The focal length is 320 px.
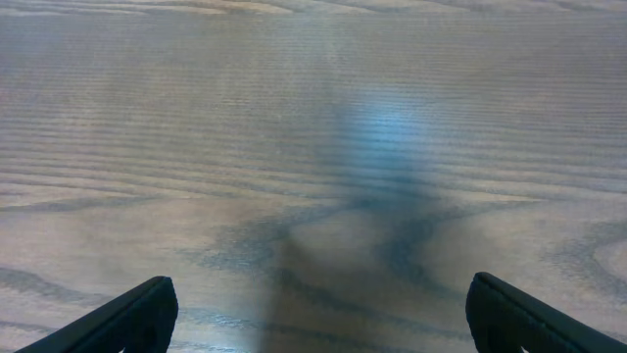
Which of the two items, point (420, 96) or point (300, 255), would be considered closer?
point (300, 255)

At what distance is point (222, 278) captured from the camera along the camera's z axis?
0.193m

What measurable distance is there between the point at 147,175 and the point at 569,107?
31.3cm

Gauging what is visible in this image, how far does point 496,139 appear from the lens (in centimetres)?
22.6

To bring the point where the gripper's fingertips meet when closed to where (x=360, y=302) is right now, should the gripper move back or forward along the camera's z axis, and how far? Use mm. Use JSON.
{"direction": "forward", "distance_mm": 89}

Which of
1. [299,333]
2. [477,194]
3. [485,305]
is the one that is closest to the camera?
[485,305]

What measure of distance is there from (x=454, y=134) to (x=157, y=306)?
0.697 feet

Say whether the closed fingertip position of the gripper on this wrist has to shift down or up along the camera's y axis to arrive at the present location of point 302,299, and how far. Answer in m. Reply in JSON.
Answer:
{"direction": "down", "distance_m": 0.038}

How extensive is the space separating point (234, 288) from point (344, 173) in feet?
0.334

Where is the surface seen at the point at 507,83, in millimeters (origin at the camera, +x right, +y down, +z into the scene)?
(150, -73, 246)

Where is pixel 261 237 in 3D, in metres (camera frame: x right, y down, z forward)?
(-0.035, 0.038, 0.202)

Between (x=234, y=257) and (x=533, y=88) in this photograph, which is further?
(x=533, y=88)

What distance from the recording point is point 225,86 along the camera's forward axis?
0.254m

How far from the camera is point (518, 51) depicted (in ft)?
0.853

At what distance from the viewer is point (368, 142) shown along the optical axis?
0.750 feet

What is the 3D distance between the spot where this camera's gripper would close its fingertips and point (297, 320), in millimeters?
99

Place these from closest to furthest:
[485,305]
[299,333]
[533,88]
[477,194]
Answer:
[485,305] → [299,333] → [477,194] → [533,88]

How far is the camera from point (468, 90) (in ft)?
0.804

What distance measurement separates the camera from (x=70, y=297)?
0.625 feet

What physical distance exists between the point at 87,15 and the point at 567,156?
420mm

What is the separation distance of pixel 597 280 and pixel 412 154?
0.129 meters

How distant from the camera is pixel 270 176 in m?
0.220

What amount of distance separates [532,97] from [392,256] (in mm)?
167

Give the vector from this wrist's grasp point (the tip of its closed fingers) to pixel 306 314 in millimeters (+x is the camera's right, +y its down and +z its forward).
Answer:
(-5, 45, 88)

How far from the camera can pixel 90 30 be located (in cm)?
28.7

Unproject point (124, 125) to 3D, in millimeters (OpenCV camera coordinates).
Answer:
(-146, -40, 242)

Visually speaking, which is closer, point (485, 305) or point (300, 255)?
point (485, 305)
